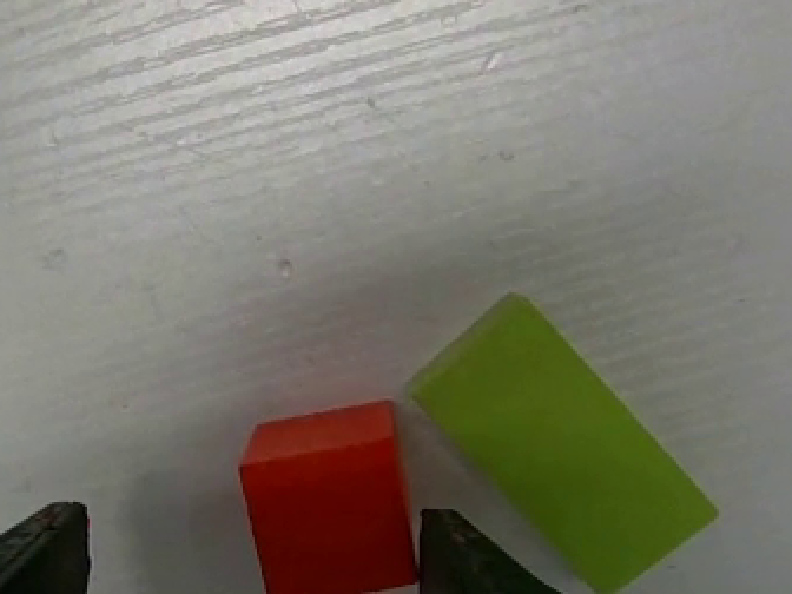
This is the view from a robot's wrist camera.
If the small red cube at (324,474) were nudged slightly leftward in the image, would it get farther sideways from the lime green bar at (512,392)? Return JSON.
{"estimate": "yes"}
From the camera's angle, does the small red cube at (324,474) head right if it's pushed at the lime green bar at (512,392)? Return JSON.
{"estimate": "yes"}
